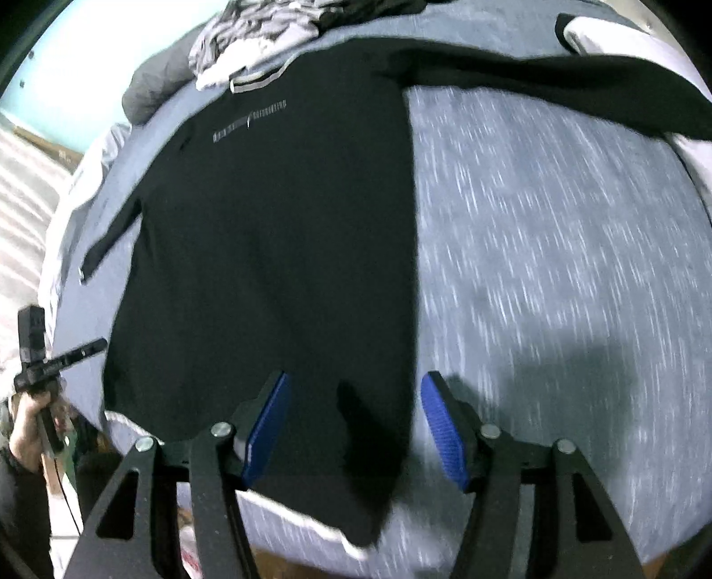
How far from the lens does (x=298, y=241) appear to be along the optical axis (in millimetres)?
204

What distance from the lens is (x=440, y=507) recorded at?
10.4cm

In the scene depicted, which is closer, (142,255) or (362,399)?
(362,399)

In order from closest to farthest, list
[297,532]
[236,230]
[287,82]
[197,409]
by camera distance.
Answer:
[297,532] → [197,409] → [236,230] → [287,82]

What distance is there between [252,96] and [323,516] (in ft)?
1.734

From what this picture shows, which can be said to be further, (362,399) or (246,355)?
(246,355)

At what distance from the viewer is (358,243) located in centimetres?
18.3

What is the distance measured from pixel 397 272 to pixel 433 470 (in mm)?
116

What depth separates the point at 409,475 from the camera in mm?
119

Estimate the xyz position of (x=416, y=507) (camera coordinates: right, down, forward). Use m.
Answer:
(0.033, 0.115, 0.109)

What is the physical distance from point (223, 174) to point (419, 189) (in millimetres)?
244

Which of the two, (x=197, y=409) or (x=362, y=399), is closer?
(x=362, y=399)

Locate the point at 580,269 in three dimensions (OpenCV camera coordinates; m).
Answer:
(0.128, -0.014, 0.118)

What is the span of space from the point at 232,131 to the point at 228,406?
359mm

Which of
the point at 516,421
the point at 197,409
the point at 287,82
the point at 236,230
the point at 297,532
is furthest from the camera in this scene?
the point at 287,82

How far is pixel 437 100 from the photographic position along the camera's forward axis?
216 millimetres

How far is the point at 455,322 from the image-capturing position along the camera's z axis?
0.141 metres

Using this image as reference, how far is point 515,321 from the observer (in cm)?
12.7

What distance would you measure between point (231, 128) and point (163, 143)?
381mm

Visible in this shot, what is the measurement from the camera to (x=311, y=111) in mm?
262

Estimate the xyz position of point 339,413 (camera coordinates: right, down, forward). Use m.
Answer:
(-0.009, 0.072, 0.147)

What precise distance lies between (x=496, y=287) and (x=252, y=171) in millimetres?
263

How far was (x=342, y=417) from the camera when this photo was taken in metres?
0.146
